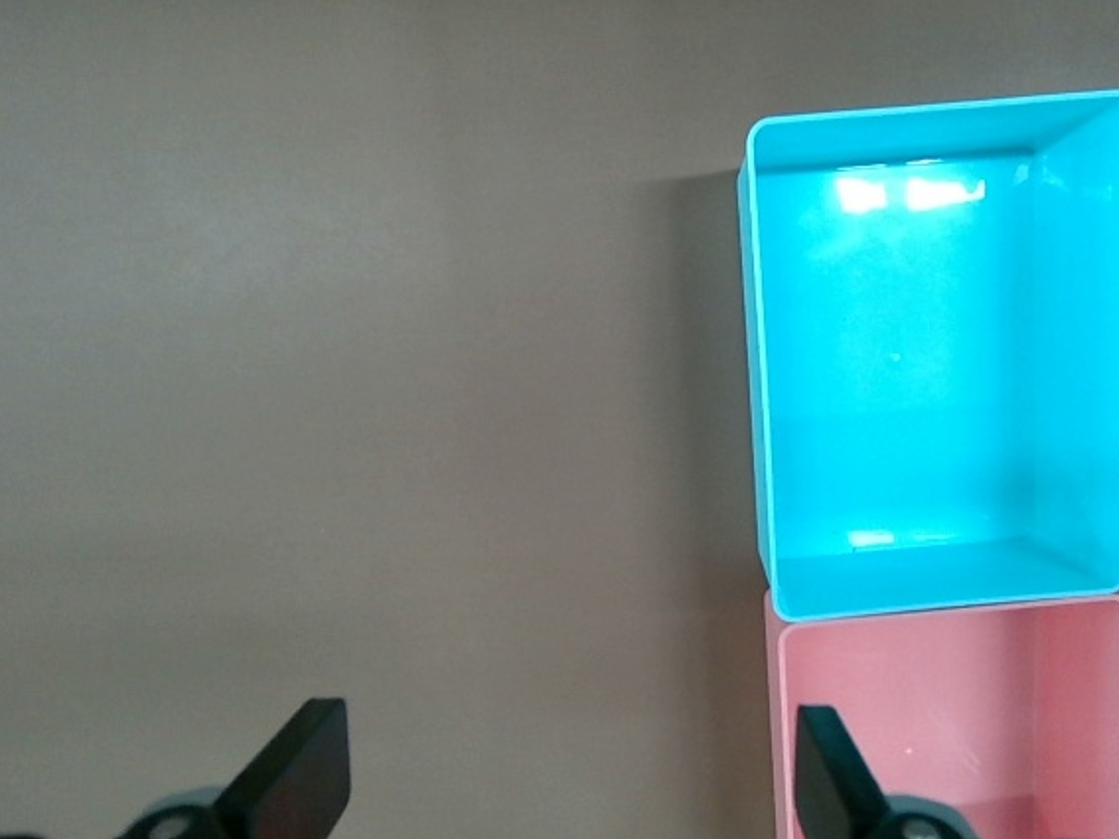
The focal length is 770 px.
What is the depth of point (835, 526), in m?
0.599
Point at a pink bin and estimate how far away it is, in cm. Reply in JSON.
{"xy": [989, 707], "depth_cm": 62.1}
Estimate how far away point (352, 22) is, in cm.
53.8
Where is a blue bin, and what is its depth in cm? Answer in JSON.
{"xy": [942, 251], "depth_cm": 56.8}
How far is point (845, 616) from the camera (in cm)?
50.8
